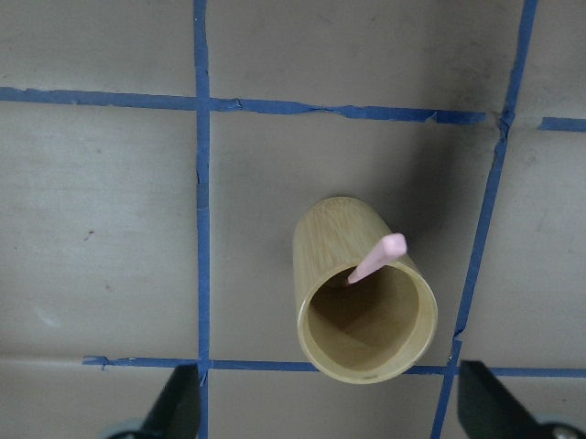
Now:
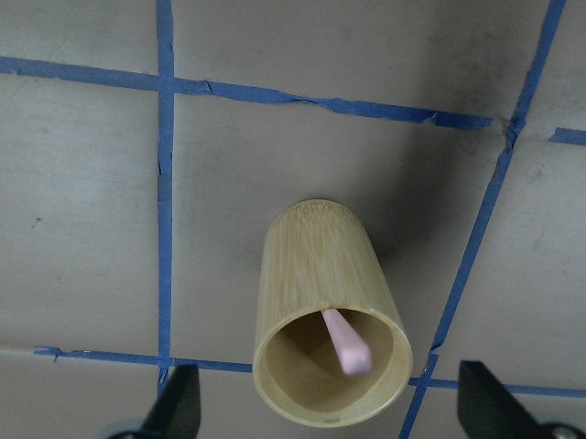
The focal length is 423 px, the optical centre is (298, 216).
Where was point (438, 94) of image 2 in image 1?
[435, 95]
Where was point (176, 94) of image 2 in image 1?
[211, 112]
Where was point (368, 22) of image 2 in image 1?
[370, 39]
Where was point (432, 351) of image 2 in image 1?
[455, 338]
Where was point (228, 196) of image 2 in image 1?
[259, 199]
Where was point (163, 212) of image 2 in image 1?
[202, 218]
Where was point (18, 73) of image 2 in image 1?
[78, 103]
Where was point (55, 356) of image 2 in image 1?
[102, 365]
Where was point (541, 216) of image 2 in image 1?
[540, 198]
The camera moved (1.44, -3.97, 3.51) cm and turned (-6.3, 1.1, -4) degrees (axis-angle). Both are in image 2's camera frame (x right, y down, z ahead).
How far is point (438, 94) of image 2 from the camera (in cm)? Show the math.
Same point in image 1: (435, 95)
Lens distortion: small
Corrected for the turn = (435, 95) rotated by (6.3, -1.1, 4) degrees = (441, 54)
Shift in y = 54 - 94 = -40 px
Pixels from centre = 54 - 216 = -162 px
Depth = (focal length · move down - pixels from centre · move ahead) / shift = (423 · (-3.97) - (-162) · 3.51) / (-40) = (-1679.31 - (-568.62)) / (-40) = -1110.69 / (-40) = 27.8 cm
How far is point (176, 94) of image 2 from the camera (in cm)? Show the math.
Same point in image 1: (211, 112)
Lens distortion: small
Corrected for the turn = (211, 112) rotated by (6.3, -1.1, 4) degrees = (209, 54)
Shift in y = 54 - 94 = -40 px
Pixels from centre = 54 - 216 = -162 px
Depth = (focal length · move down - pixels from centre · move ahead) / shift = (423 · (-3.97) - (-162) · 3.51) / (-40) = (-1679.31 - (-568.62)) / (-40) = -1110.69 / (-40) = 27.8 cm
